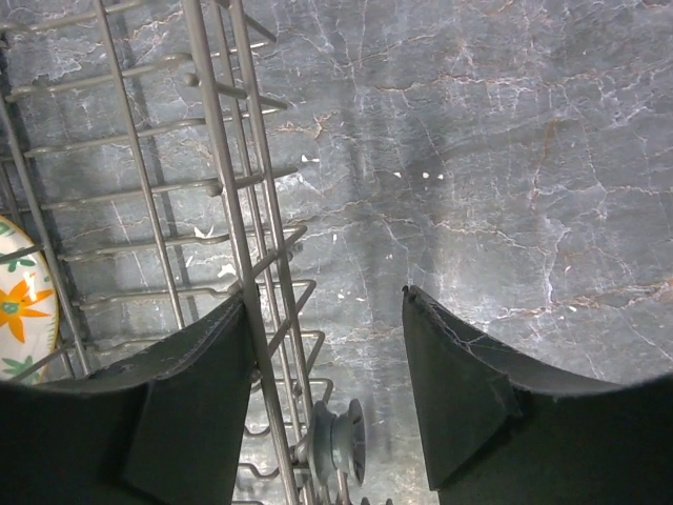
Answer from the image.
How far ahead, along the approach direction, is the yellow sun-patterned bowl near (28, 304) from the gripper fingers (cm)?
4.3
Checking alignment with the yellow sun-patterned bowl: does the arm go left or right?
left
How far should the hand move laterally to line up with the rack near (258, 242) (cm)?
3.8 left
